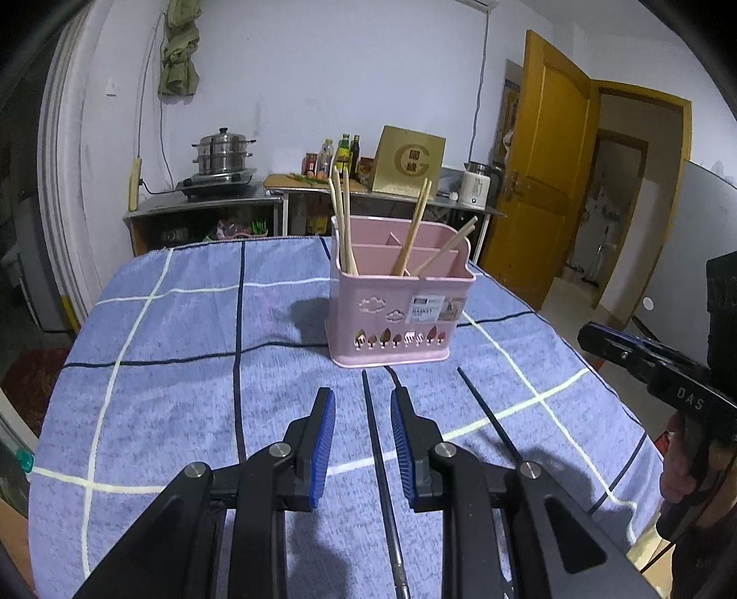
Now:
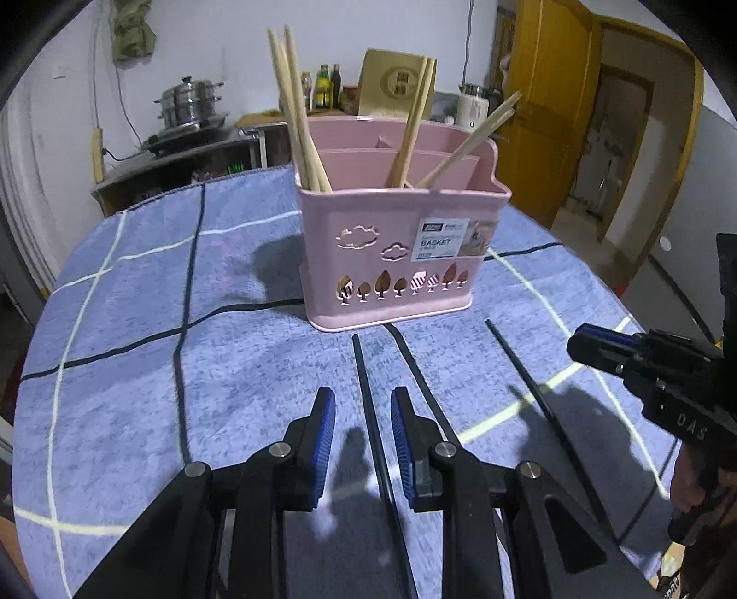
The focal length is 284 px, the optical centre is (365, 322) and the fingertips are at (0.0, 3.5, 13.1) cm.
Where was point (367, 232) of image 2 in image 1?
[378, 302]
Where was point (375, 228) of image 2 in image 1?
[383, 299]
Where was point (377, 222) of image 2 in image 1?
[384, 296]
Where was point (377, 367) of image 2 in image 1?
[378, 391]
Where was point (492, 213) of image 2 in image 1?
[463, 292]
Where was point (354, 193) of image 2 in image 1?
[372, 277]
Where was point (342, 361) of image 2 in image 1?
[354, 386]
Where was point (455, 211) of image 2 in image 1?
[436, 291]
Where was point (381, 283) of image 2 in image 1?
[384, 336]
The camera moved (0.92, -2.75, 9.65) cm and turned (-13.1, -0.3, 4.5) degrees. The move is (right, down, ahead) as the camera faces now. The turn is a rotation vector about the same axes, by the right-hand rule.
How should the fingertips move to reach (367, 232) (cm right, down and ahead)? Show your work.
Same point in image 1: (378, 302)
Lens distortion: small
With the camera's turn undone = (378, 302) rotated by (13.1, 0.3, -4.5) degrees = (376, 233)
Shift in x = 376 - 367 = 9 px, too small to triangulate
Depth ≈ 16.4 cm
Right of the camera ≈ 0.2 cm
Down from the camera ≈ -5.4 cm
Offset = (right, down, depth) - fingertips = (0.2, -5.4, 16.4) - (0.0, 3.5, 13.1) = (0.2, -8.9, 3.3) cm
Is that point where the fingertips would close? no
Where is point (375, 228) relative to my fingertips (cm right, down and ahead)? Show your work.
Same point in image 1: (383, 299)
Lens distortion: small
With the camera's turn undone = (383, 299) rotated by (13.1, 0.3, -4.5) degrees = (381, 230)
Shift in x = 381 - 375 = 6 px, too small to triangulate
Depth ≈ 16.2 cm
Right of the camera ≈ 0.6 cm
Down from the camera ≈ -5.6 cm
Offset = (right, down, depth) - fingertips = (0.6, -5.6, 16.2) - (0.0, 3.5, 13.1) = (0.6, -9.1, 3.1) cm
Is that point where the fingertips would close? no
